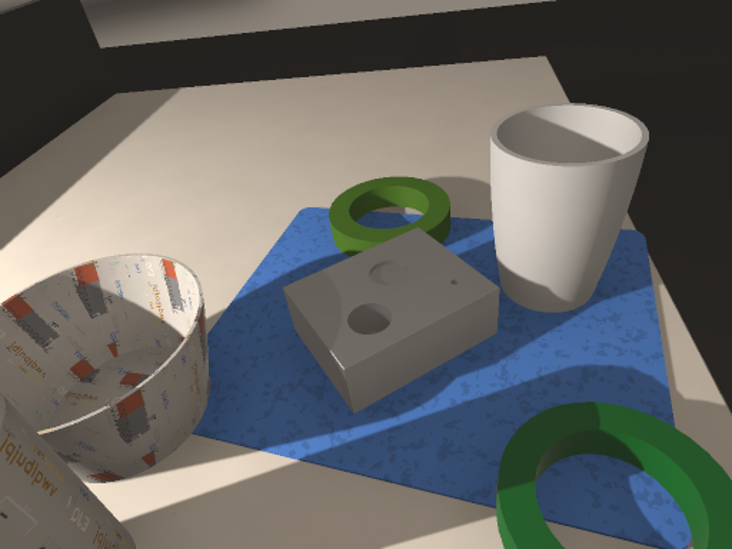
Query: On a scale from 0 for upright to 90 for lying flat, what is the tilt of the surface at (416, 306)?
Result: 90 deg
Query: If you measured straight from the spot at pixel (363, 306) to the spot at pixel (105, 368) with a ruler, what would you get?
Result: 20 cm
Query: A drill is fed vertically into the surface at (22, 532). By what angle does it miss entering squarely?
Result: 90 deg
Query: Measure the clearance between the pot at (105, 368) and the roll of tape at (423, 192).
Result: 15 cm
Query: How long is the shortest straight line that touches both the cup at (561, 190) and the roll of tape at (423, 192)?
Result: 6 cm
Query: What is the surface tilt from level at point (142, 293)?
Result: 75 deg
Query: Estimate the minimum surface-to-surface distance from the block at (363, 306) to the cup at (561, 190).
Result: 3 cm
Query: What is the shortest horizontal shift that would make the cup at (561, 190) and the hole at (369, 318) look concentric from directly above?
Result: 15 cm
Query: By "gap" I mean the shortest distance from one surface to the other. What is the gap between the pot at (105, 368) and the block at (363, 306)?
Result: 6 cm
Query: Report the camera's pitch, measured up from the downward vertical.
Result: 51 deg
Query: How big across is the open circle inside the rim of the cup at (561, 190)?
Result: 9 cm
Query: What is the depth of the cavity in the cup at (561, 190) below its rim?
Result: 12 cm
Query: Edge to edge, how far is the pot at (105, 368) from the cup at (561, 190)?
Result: 20 cm
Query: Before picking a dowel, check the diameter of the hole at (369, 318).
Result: 3 cm
